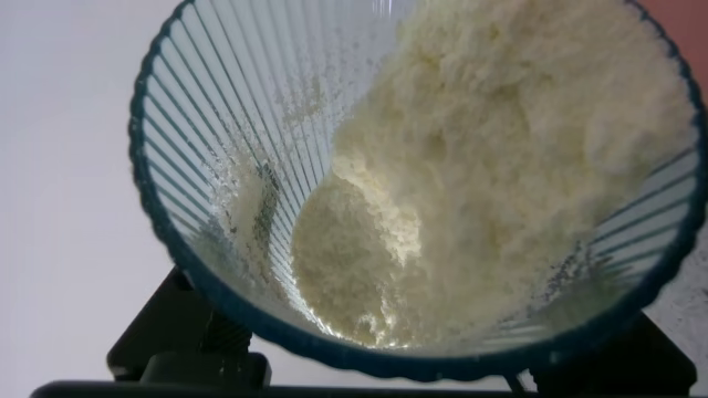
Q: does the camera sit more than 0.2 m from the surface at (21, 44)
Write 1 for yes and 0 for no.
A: 1
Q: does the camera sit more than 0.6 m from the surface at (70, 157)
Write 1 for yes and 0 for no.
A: 0
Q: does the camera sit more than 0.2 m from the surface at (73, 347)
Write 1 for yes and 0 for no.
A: 1
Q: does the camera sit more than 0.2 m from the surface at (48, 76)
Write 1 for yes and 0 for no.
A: 1
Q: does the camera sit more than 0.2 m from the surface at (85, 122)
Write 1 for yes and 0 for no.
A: 1
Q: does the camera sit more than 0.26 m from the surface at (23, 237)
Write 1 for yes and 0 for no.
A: 1
